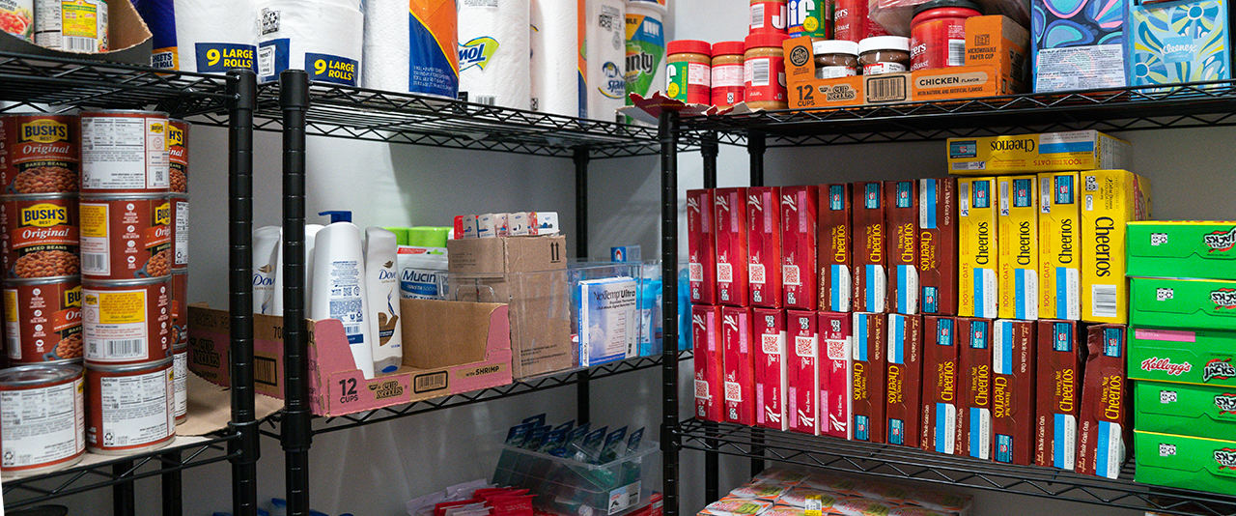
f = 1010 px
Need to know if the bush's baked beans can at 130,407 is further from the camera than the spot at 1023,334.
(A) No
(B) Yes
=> A
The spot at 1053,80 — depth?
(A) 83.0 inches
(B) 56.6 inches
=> B
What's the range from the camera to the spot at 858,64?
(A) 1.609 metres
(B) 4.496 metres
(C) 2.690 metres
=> A
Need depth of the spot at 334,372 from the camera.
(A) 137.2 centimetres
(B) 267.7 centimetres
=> A
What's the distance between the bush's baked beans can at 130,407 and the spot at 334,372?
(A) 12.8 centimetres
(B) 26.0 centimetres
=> B
